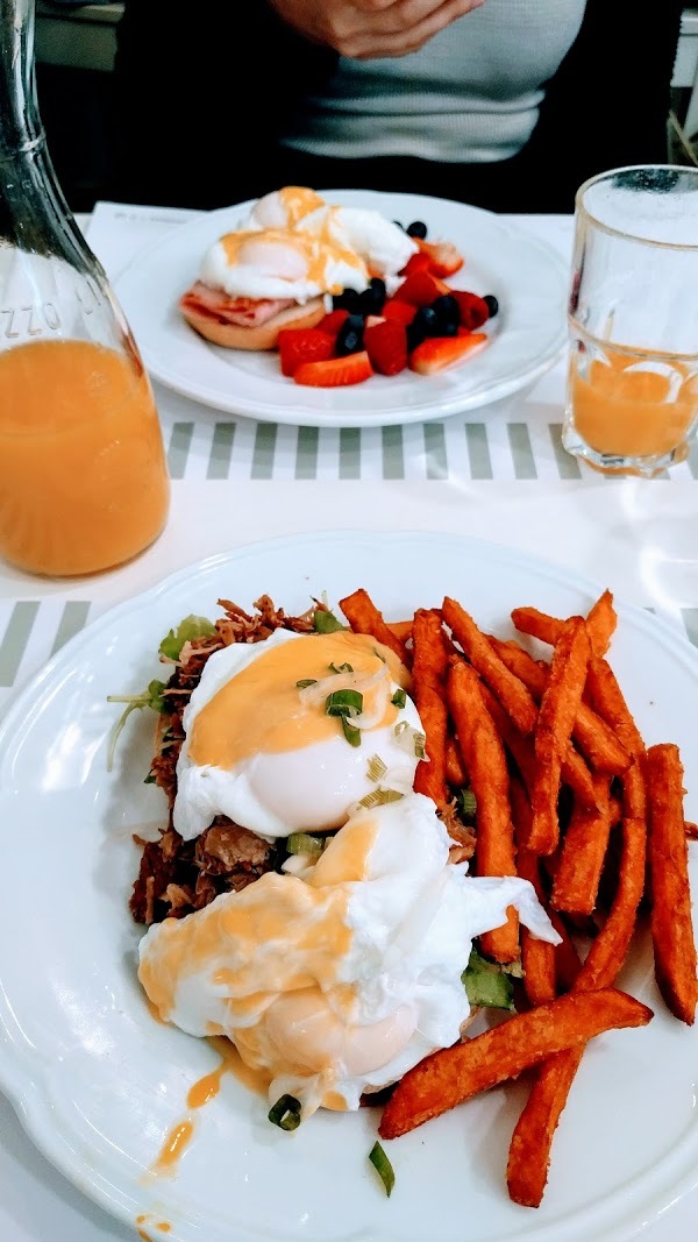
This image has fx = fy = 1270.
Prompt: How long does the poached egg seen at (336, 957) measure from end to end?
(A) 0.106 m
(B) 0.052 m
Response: (A)

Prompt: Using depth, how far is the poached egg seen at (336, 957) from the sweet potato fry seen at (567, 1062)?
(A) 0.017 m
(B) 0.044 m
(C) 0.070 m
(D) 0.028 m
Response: (C)

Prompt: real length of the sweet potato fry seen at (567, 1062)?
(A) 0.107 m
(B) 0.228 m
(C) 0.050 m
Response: (A)

